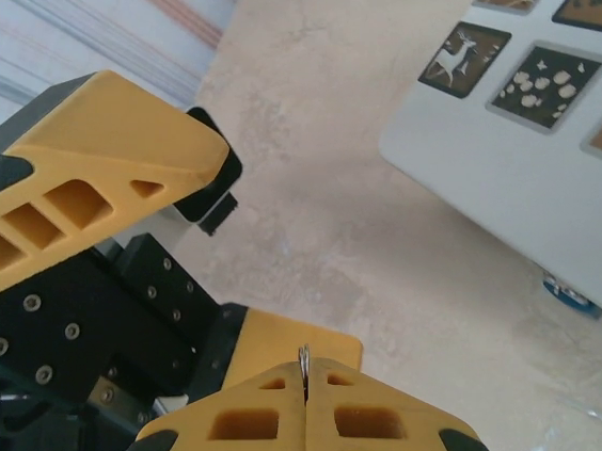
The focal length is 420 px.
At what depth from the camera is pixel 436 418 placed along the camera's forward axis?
0.07 meters

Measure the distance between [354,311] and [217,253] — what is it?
208 mm

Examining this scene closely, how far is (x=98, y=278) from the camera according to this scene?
0.15 metres

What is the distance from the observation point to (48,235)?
93mm

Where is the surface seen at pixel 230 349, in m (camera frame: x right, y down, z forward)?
(-0.029, 0.051, 0.174)

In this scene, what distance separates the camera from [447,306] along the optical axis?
0.28 m

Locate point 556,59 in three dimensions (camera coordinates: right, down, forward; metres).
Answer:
(0.116, -0.076, 0.189)

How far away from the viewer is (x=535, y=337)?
23.5cm

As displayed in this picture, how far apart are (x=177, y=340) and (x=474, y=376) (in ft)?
0.59

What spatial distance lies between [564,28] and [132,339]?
0.23 m

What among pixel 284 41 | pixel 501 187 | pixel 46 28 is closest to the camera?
pixel 501 187

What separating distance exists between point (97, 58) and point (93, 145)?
63.0 cm

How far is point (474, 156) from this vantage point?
20.3 cm

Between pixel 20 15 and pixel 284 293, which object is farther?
pixel 20 15

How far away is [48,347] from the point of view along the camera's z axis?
0.13 m

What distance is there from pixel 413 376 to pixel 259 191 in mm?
258

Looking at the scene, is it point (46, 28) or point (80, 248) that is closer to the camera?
point (80, 248)

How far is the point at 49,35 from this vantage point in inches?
22.43

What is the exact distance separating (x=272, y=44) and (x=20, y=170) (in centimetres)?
50.8

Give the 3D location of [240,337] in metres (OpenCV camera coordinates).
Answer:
(-0.025, 0.047, 0.175)

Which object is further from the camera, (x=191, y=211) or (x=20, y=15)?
(x=20, y=15)

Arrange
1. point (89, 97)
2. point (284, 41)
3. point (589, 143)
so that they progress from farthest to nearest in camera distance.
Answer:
point (284, 41) → point (589, 143) → point (89, 97)

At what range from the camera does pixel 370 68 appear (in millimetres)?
399
